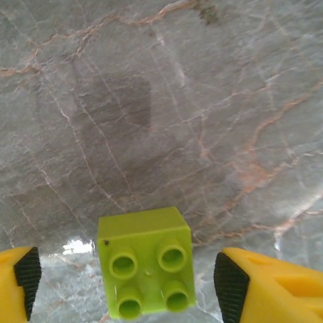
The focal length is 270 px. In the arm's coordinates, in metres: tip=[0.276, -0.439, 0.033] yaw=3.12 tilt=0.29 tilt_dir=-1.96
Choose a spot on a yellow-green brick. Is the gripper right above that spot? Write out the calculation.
Yellow-green brick: at (144, 266)
Going straight down, the gripper lands at: (127, 259)
Error right in the image ≈ 0.005 m
Error up in the image ≈ 0.000 m
Image right, in the arm's axes = (cos(yaw), sin(yaw)) = (cos(3.12), sin(3.12)) = (-1.000, 0.022)
Image up, in the arm's axes = (-sin(yaw), cos(yaw)) = (-0.022, -1.000)
Move = error right * image right + error up * image up = 0.005 * (-1.000, 0.022) + 0.000 * (-0.022, -1.000) = (-0.005, 0.000) m
Target = tip + move = (0.276, -0.439) + (-0.005, 0.000) = (0.271, -0.439) m
Length of the move = sqrt((-0.005)^2 + 0.000^2) = 0.005 m
Lined up (within 0.02 m)? 0.005 < 0.02, so yes
